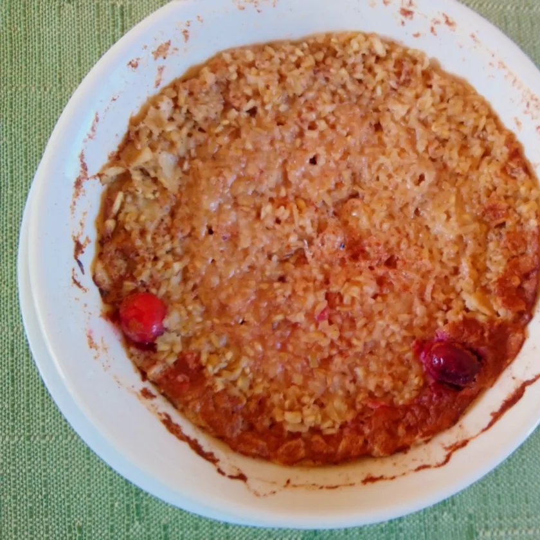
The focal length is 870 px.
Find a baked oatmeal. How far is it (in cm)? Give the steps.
Location: (319, 246)
Edge pixels: (100, 224), (539, 267)
Span in the image = √((539 − 100)² + (267 − 224)²) = 441 px
Actual span ≈ 13.8 cm
Depth = focal length × actual span / span in the image = 870 × 13.8 / 441 = 27.2 cm
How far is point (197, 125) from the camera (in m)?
0.271
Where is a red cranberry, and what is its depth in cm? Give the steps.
Location: (450, 362)
Edge pixels: (420, 351), (476, 373)
Span in the image = √((476 − 420)² + (373 − 351)²) = 60 px
Actual span ≈ 1.9 cm
Depth = focal length × actual span / span in the image = 870 × 1.9 / 60 = 27.6 cm
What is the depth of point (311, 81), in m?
0.279
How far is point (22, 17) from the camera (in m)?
0.291
